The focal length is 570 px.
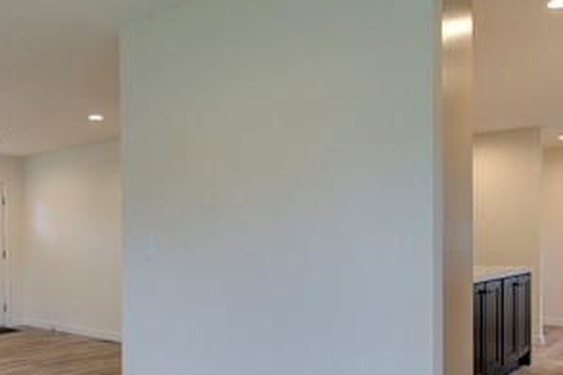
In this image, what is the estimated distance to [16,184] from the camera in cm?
822

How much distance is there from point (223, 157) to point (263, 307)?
2.66ft

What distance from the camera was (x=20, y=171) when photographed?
27.2 ft

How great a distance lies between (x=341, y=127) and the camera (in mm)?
2599

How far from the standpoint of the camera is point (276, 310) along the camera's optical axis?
2754 mm

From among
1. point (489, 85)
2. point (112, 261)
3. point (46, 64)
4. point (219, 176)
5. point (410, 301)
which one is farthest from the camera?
point (112, 261)

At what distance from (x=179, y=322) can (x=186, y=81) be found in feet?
4.42

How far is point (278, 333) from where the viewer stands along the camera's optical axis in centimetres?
274

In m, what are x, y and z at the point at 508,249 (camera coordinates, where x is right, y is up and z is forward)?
(2.63, -0.76, 6.99)

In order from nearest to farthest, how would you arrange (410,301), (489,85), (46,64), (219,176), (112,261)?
1. (410,301)
2. (219,176)
3. (46,64)
4. (489,85)
5. (112,261)

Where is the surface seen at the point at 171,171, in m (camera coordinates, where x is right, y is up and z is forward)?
(-0.64, 0.09, 3.26)

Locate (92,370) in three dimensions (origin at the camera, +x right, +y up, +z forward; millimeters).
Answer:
(-1848, -1788, 5297)

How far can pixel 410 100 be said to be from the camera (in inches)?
94.8

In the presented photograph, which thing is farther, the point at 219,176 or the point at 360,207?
the point at 219,176

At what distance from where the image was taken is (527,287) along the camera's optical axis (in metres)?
5.71

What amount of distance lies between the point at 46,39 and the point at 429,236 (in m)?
2.70

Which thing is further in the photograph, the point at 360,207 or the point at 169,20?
the point at 169,20

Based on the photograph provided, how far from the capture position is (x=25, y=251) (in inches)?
323

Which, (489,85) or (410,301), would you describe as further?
(489,85)

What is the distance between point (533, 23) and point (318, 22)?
5.41ft

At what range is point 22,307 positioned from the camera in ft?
26.7

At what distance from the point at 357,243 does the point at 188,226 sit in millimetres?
1055

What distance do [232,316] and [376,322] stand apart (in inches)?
32.1
